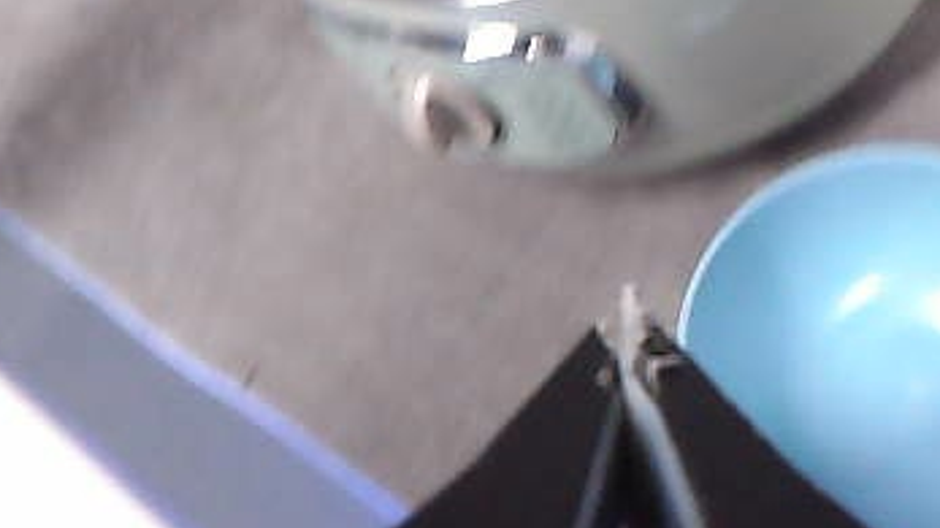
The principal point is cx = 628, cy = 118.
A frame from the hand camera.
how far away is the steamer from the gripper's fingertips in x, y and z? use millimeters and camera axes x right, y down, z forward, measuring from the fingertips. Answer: [10, -56, 222]
